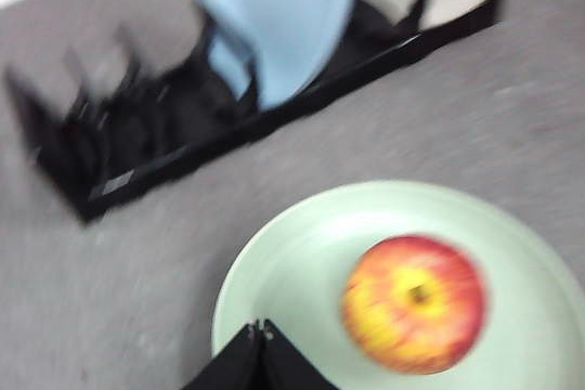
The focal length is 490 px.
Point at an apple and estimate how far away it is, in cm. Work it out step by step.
Position in the image: (414, 296)
Opposite edges: (384, 365), (444, 244)
Size in the image = sqrt((444 - 384)**2 + (365 - 244)**2) = 135 px
Physical size ~ 6.7 cm
Depth = focal length * physical size / size in the image = 490 * 6.7 / 135 = 24.3 cm
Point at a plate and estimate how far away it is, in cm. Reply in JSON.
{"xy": [527, 379], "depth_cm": 26.3}
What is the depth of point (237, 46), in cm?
37.6
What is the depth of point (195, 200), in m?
0.39
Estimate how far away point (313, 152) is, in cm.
39.3
